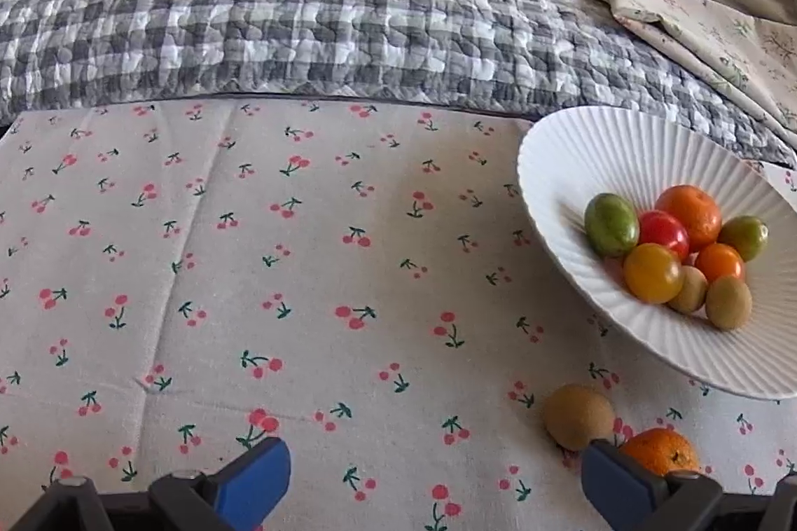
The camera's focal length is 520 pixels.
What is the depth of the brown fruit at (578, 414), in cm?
20.6
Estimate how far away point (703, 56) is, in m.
0.369
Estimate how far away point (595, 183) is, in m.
0.293
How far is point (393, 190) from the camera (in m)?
0.283
